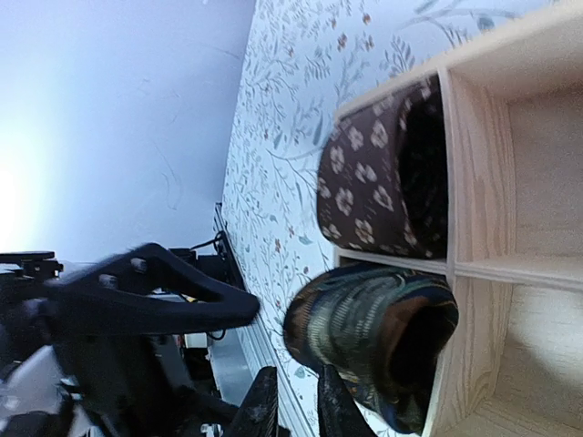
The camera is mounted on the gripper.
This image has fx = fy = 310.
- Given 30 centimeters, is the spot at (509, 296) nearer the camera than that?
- Yes
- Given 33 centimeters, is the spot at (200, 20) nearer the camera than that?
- No
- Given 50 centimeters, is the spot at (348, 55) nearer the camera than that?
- Yes
